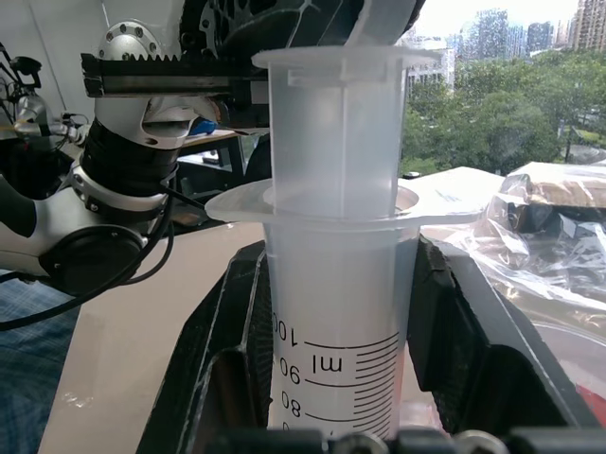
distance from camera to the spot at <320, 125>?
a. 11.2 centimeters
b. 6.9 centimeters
b
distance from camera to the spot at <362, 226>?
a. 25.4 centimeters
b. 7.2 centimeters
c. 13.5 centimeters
b
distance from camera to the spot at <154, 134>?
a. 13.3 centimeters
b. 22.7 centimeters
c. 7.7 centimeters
b
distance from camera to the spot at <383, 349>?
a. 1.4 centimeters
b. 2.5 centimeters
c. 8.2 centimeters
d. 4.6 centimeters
c
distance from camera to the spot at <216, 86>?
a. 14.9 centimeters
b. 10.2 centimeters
b
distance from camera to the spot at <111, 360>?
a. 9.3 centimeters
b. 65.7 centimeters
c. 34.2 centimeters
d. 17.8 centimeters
c
